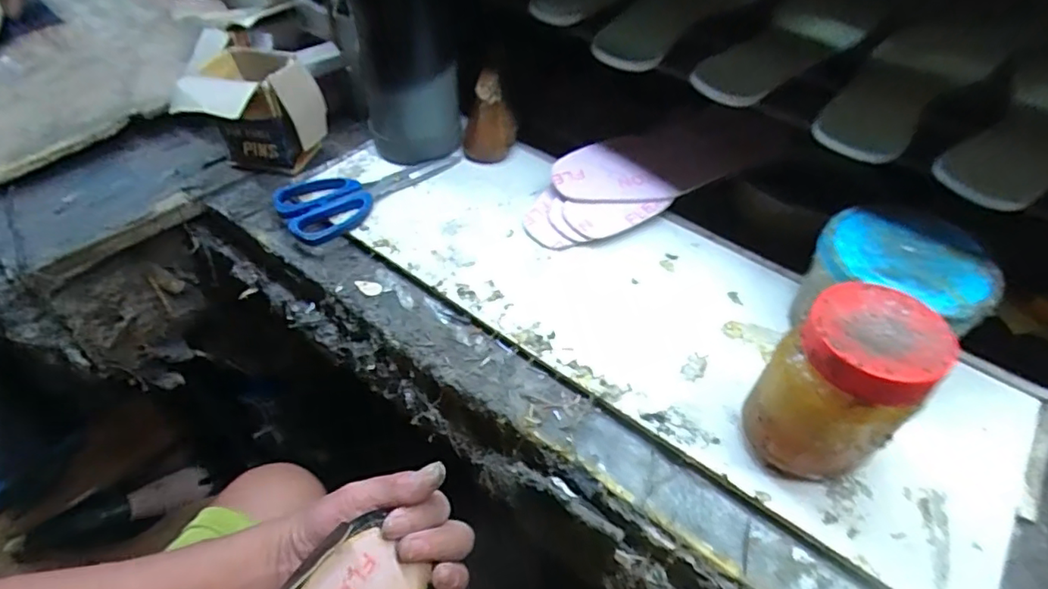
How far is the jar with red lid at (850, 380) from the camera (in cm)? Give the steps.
Edge pixels: (912, 297), (771, 468)
True size across the line of sight: about 13.2 cm
Size in the image = sqrt((912 - 771)^2 + (468 - 297)^2) = 222 px
Focal length: about 580 px
Distance = focal length * true size / size in the image = 580 * 13.2 / 222 = 34.5 cm
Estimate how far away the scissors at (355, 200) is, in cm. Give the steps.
Edge pixels: (273, 195), (460, 160)
True size across the line of sight: about 18.3 cm
Size in the image = sqrt((460 - 273)^2 + (195 - 160)^2) = 190 px
Distance = focal length * true size / size in the image = 580 * 18.3 / 190 = 55.9 cm
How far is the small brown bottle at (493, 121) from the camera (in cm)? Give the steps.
Edge pixels: (494, 70), (474, 162)
True size across the line of sight: about 9.6 cm
Size in the image = sqrt((494 - 474)^2 + (162 - 70)^2) = 94 px
Distance = focal length * true size / size in the image = 580 * 9.6 / 94 = 59.2 cm
